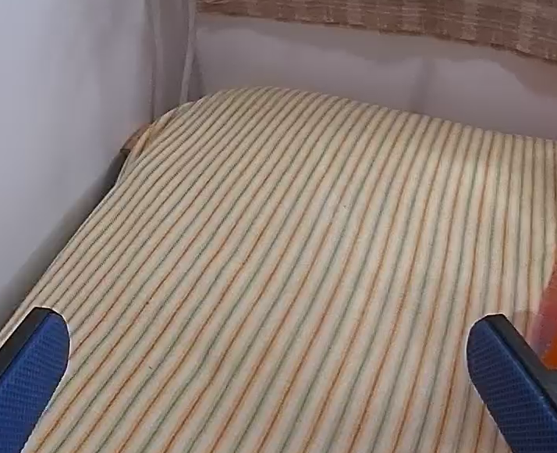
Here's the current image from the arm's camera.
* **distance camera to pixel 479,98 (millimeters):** 389
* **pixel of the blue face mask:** No blue face mask visible.
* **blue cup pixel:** No blue cup in this image.
